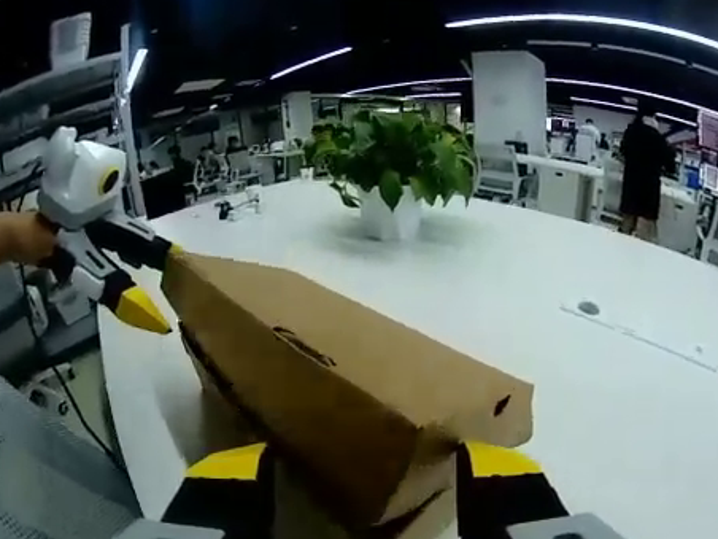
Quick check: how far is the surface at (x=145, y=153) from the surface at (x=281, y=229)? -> about 21.2 ft
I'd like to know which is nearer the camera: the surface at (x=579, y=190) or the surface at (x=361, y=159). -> the surface at (x=361, y=159)
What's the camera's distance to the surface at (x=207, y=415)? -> about 1.0 ft
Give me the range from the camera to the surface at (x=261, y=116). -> about 20.4 ft
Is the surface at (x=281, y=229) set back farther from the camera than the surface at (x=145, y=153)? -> no
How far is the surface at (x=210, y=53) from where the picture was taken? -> about 13.3 ft
